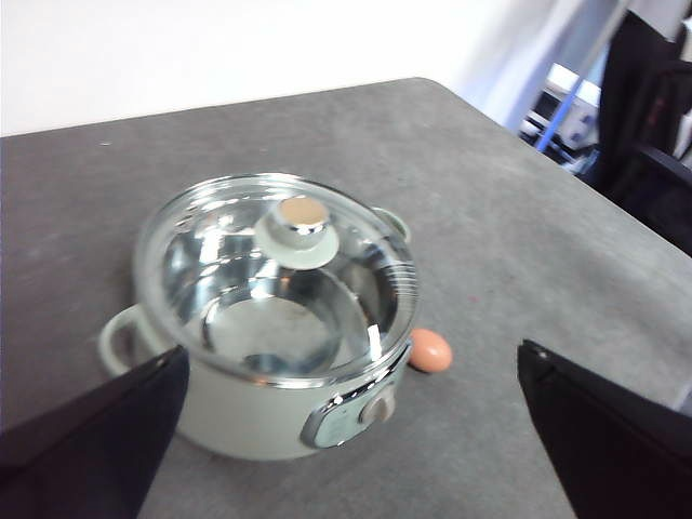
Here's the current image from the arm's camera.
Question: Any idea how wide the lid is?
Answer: Side to side, the width of the lid is about 9.2 inches.

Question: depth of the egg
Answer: The picture puts the egg at a depth of 20.5 inches.

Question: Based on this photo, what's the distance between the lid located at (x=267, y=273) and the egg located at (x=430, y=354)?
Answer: The egg located at (x=430, y=354) lies at a distance from the lid located at (x=267, y=273) of about 7.6 inches.

